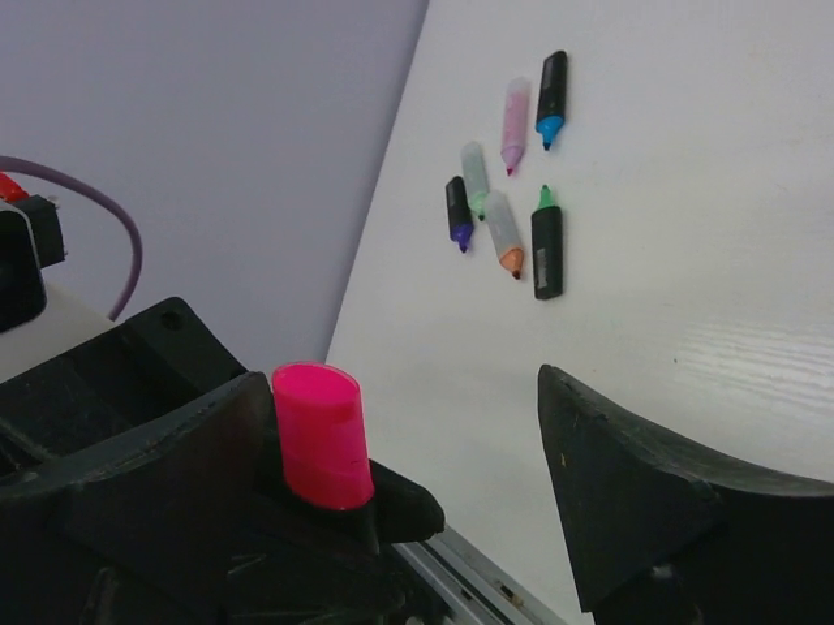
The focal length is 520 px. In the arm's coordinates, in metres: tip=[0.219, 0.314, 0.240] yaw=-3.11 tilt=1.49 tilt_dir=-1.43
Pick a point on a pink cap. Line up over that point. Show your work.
Pink cap: at (317, 396)
Going straight down, the gripper lands at: (765, 483)
Gap right in the image ≈ 0.011 m (measured parallel to the ground, though from here the point appears left of the landing spot)
Gap up in the image ≈ -0.016 m (measured parallel to the ground, though from here the point appears above the landing spot)
Image right, in the arm's axes = (cos(yaw), sin(yaw)) = (cos(-3.11), sin(-3.11)) = (-1.000, -0.032)
Image up, in the arm's axes = (-sin(yaw), cos(yaw)) = (0.032, -1.000)
Move = gap right × image right + gap up × image up = 0.011 × (-1.000, -0.032) + (-0.016) × (0.032, -1.000) = (-0.012, 0.016) m
Goal = tip + move = (0.219, 0.314) + (-0.012, 0.016) = (0.207, 0.330) m
Distance to move = √((-0.012)² + 0.016²) = 0.02000 m
Lined up before the move (within 0.02 m)? 0.02000 ≥ 0.02, so no
